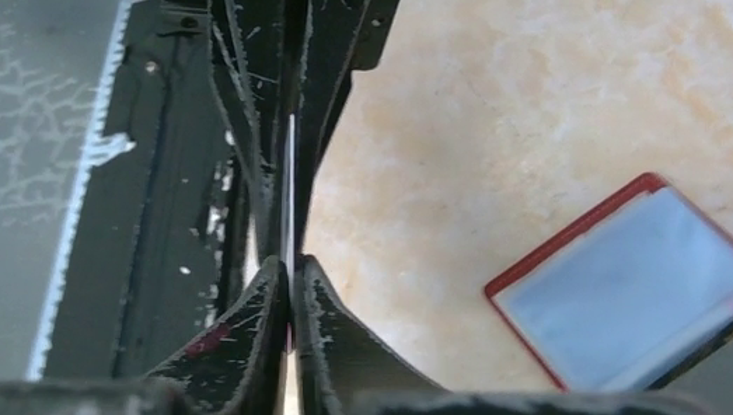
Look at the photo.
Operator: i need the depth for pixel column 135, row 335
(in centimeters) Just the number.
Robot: 36.0
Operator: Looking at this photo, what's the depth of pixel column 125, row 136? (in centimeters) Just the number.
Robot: 42.6
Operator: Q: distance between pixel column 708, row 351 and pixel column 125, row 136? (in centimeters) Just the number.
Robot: 37.2
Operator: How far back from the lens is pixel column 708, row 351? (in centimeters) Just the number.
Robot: 26.5
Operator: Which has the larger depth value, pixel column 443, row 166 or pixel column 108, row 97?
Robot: pixel column 108, row 97
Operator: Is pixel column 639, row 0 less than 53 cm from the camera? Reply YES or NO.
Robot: YES
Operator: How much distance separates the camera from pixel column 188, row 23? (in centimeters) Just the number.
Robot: 45.3
